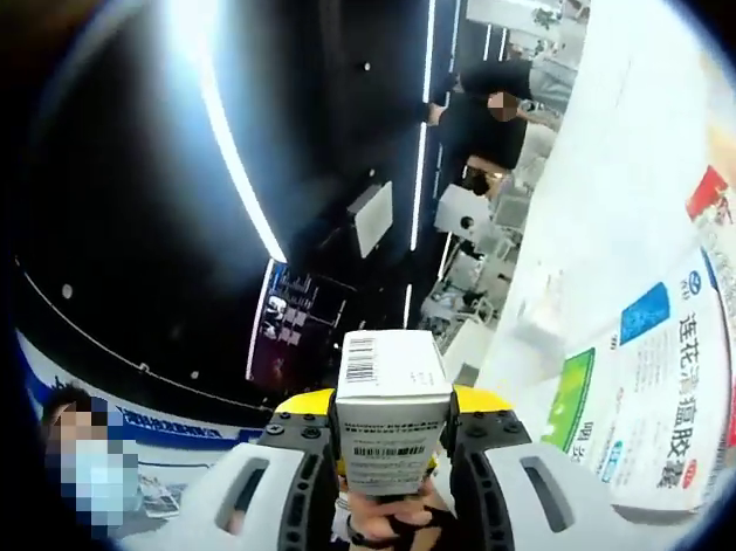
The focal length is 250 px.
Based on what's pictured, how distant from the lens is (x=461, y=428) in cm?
6.6

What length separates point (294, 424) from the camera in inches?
2.89

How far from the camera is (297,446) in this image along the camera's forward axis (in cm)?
6.2

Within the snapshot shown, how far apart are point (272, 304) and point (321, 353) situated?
11.11 inches

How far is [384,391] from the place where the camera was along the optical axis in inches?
3.57

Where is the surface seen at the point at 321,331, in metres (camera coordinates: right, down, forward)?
(-0.187, 0.221, 0.950)

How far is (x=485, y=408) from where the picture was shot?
0.244 feet

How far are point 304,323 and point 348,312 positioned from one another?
17.7 centimetres

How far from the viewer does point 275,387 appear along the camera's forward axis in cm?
97.7

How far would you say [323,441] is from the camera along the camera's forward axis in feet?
0.211

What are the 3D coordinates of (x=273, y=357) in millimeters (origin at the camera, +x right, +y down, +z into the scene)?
(-404, 340, 950)

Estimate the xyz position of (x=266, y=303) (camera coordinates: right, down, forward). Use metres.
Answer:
(-0.399, 0.107, 0.906)

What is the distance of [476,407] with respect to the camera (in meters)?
0.076

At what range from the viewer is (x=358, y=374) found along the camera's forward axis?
0.336ft
